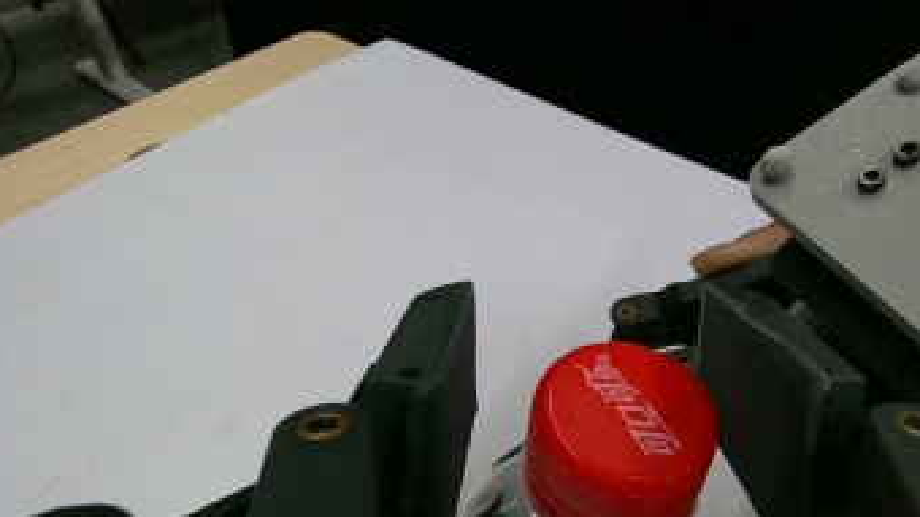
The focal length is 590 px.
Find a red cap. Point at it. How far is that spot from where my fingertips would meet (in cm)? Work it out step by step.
Where the fingertips would meet: pixel (599, 335), depth ≈ 11.2 cm
Red cap: pixel (621, 445), depth ≈ 8.6 cm
Ahead = object depth − fingertip depth = 8.6 − 11.2 = -2.6 cm
Right of the fingertips ≈ 0.1 cm
Down from the fingertips ≈ 1.6 cm
Total distance = √(ahead² + right² + down²) = √((-2.6)² + 0.1² + 1.6²) = 3.1 cm
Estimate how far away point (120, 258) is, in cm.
35.0
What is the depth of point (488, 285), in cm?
38.0
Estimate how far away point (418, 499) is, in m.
0.08
